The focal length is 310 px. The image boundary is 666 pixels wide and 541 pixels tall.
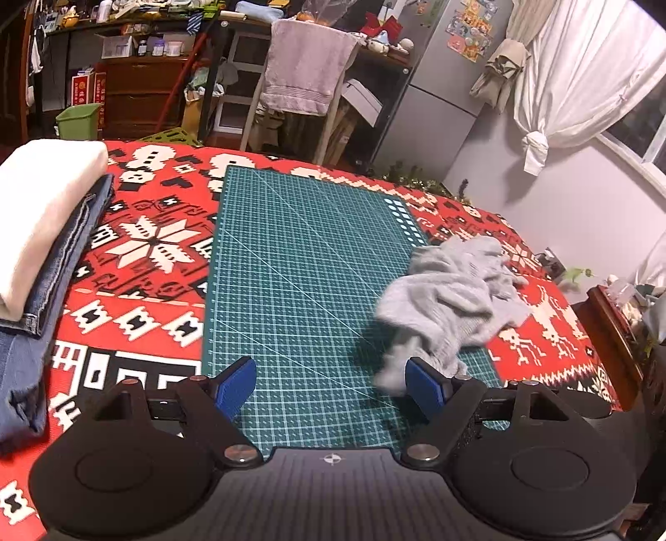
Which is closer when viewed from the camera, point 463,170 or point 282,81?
point 282,81

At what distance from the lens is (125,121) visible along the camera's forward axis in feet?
4.046

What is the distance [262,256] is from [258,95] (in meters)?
1.055

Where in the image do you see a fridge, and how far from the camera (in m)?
(441, 83), 1.310 m

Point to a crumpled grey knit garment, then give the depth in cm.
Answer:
(454, 300), 25.4 cm

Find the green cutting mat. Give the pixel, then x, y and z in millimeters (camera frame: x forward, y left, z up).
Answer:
(300,266), at (318, 34, 24)

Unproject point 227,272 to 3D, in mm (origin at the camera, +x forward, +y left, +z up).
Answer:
(281, 100, 17)

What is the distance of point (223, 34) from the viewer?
37.94 inches

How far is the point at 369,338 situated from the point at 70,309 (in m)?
0.273

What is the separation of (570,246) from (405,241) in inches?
47.22

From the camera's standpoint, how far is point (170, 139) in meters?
1.248

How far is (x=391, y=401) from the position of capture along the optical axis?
0.243 meters

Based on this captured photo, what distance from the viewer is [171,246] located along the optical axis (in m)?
0.281

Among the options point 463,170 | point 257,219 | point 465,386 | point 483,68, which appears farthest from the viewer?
point 463,170

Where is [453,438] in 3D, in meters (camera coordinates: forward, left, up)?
(0.065, -0.029, -0.036)

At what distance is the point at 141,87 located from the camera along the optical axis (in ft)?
3.688

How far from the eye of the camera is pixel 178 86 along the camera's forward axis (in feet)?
3.808

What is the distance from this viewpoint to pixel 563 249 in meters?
1.143

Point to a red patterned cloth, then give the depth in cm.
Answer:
[137,250], 26.1 cm

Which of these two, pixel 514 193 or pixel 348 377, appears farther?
pixel 514 193

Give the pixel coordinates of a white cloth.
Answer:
(42, 208)

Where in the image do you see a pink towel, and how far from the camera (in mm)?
(304,71), 923 mm

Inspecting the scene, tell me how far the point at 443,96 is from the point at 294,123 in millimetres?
833
